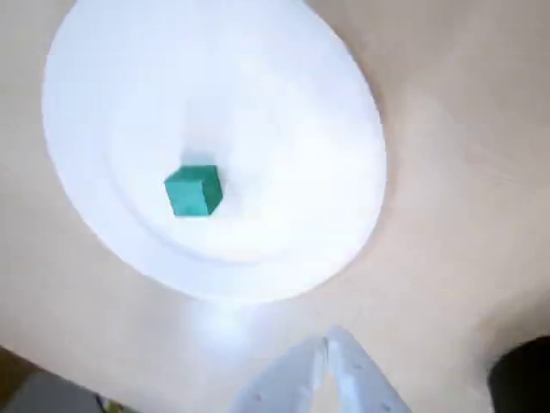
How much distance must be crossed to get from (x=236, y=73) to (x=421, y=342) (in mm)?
220

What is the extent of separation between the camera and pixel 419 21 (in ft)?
0.395

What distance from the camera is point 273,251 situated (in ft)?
0.629

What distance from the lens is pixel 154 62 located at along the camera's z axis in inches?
5.73

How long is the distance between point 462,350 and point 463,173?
0.471ft

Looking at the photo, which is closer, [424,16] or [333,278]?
[424,16]

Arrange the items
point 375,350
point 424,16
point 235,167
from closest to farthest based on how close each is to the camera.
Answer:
point 424,16, point 235,167, point 375,350

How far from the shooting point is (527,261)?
170mm

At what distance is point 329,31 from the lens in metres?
0.124

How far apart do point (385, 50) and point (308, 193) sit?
72 mm

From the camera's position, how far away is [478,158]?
0.479 feet

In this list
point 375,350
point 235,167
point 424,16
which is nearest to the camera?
point 424,16

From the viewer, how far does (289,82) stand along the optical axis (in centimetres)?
13.9

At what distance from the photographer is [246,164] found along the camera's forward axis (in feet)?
0.542

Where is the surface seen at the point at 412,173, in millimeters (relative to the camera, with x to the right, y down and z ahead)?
(84, -27, 154)

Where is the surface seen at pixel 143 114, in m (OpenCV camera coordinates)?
(-0.058, -0.060, 0.161)

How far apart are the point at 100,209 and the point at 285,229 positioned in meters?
0.121

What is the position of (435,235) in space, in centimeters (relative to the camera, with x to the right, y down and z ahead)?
(10.6, 0.5, 17.2)

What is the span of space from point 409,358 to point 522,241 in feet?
0.390

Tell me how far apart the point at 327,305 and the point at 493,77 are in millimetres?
157

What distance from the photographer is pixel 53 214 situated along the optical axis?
8.25 inches

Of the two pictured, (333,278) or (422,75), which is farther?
(333,278)
